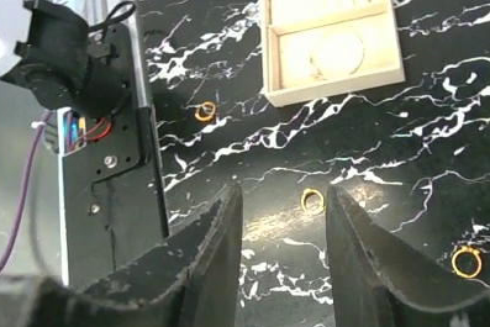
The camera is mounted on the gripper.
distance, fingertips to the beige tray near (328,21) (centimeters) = 37
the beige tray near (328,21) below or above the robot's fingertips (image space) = above
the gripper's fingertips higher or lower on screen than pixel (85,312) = higher
